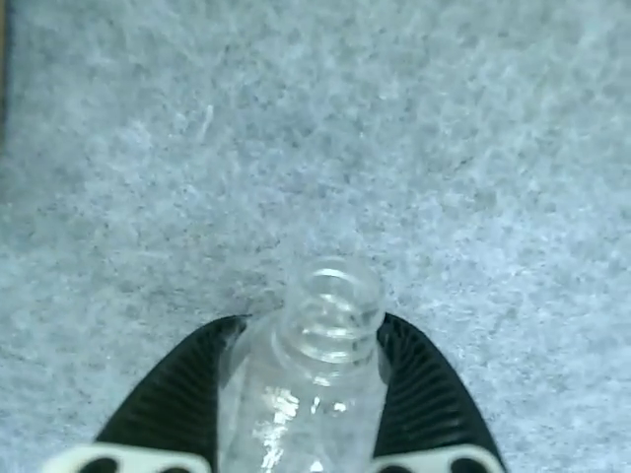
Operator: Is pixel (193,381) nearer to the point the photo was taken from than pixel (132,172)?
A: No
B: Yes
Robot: B
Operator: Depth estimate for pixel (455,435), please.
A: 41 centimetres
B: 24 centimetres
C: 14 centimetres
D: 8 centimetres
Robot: D
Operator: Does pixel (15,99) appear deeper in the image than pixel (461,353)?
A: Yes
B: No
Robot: B
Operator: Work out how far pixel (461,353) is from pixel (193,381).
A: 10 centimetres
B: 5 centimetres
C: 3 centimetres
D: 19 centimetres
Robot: A
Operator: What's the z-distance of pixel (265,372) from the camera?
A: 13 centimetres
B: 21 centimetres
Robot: A
